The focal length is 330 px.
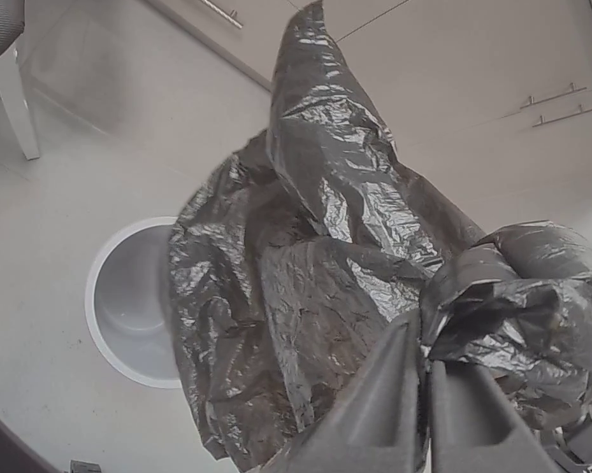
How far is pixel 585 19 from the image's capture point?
0.296 m

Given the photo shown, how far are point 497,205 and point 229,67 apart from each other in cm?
94.3

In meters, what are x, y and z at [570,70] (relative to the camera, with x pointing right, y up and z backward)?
(0.493, 0.290, -0.404)

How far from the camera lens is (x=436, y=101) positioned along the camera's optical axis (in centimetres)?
62.5

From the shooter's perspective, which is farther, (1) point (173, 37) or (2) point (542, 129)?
(1) point (173, 37)

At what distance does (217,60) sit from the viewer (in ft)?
2.547

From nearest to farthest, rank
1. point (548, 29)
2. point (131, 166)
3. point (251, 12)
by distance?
point (548, 29), point (251, 12), point (131, 166)

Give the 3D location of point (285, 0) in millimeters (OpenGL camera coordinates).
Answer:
(-45, 401, -495)

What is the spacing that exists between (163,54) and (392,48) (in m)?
0.526

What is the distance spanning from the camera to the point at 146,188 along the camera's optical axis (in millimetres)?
691

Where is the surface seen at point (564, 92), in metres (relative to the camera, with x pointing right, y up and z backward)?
(0.523, 0.270, -0.458)

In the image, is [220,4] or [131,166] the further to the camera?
[131,166]

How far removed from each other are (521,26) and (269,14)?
460 millimetres

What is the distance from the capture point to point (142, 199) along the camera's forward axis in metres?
0.687

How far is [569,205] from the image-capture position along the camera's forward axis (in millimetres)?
759

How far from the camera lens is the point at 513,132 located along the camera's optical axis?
63.6 centimetres

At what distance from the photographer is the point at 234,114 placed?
0.805 m

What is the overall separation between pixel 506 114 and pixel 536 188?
432 mm

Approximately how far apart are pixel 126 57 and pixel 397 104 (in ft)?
2.032

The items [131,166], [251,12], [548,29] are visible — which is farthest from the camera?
[131,166]

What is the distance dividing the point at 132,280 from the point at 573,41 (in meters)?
0.923

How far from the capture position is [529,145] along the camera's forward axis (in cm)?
66.5

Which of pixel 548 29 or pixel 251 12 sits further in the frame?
pixel 251 12
